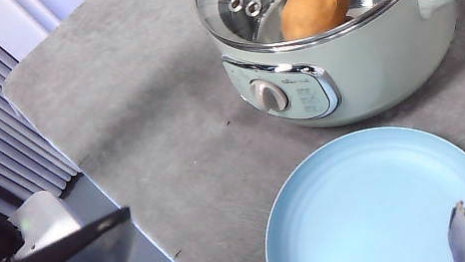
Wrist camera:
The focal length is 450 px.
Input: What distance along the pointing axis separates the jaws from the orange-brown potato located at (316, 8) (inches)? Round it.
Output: 13 inches.
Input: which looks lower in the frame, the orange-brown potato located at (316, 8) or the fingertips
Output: In the frame, the fingertips appear lower than the orange-brown potato located at (316, 8).
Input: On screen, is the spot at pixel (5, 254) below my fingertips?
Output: Yes.
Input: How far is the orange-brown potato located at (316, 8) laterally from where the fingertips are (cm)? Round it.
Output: Estimate: 2 centimetres right.
